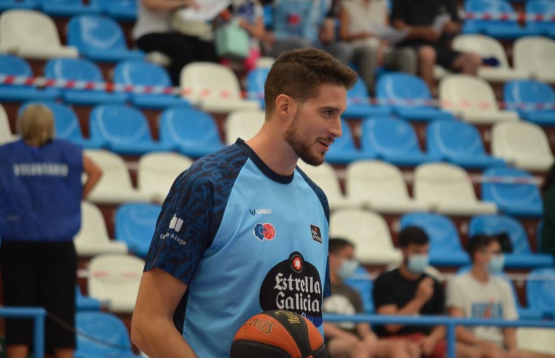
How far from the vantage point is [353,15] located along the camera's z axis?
18.6 m

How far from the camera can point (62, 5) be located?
17.8 metres

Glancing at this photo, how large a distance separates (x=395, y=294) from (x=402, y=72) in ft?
23.0

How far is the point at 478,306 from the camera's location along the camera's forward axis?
12.6 m

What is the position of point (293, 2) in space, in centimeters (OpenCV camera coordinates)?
(18, -192, 1812)

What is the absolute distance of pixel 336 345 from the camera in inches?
426

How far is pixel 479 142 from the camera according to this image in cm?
1754

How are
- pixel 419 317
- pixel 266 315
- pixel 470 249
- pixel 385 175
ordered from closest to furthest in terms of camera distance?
pixel 266 315 < pixel 419 317 < pixel 470 249 < pixel 385 175

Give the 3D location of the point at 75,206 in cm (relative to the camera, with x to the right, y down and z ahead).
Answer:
(-132, 18, 1091)

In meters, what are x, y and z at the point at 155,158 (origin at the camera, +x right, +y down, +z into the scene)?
(-1.05, -0.18, 14.30)

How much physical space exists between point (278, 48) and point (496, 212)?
3237 mm

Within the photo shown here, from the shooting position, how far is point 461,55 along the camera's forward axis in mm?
19053

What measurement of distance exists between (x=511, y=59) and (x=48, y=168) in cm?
1146

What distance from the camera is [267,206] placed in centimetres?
489

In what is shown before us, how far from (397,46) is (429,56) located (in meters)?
0.89

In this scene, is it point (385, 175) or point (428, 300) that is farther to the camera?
point (385, 175)

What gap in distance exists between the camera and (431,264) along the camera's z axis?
47.6 feet

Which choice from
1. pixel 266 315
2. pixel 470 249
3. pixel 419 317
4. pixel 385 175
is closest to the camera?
pixel 266 315

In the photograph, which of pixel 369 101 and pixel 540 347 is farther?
pixel 369 101

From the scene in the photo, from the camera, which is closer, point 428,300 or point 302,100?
point 302,100

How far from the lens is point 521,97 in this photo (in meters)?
19.3

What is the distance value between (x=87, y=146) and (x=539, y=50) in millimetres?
8040

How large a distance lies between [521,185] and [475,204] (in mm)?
1163
